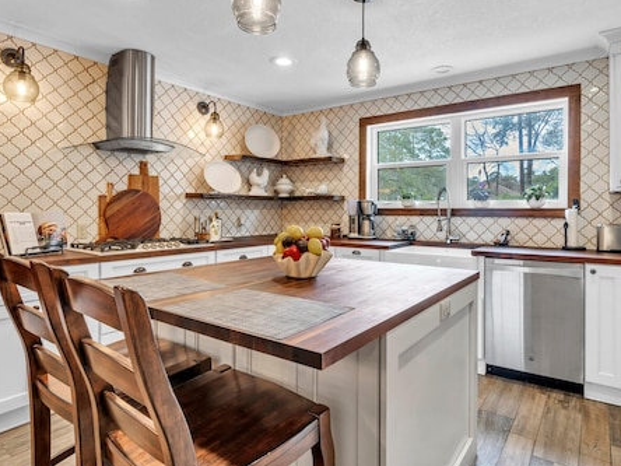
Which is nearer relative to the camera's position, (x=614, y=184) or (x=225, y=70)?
(x=614, y=184)

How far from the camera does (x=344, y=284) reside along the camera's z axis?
1599mm

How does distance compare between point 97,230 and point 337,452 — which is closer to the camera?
point 337,452

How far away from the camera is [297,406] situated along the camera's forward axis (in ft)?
3.69

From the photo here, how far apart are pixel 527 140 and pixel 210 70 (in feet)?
9.14

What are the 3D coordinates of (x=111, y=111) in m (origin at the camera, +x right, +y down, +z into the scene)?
(-1.52, -0.94, 3.10)

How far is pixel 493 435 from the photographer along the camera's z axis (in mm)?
2134

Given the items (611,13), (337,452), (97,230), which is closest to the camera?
(337,452)

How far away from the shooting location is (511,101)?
3.23m

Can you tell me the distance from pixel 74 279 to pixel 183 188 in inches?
123

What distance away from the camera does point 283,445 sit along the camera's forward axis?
97 cm

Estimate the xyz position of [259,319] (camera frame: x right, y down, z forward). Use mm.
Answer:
(-135, 232, 1093)

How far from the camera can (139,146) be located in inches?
125

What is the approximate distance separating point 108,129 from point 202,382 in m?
2.57

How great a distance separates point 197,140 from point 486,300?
293cm

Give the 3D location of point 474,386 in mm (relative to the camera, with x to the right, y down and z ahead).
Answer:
(786, 729, 1888)

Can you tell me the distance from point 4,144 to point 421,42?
289 centimetres

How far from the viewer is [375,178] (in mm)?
4195

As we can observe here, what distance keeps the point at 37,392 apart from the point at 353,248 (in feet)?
8.50

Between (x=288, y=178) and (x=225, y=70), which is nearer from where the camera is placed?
(x=225, y=70)

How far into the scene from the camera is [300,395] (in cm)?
122

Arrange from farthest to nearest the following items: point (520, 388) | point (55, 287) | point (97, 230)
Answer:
point (97, 230), point (520, 388), point (55, 287)

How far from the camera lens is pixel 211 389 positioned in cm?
123
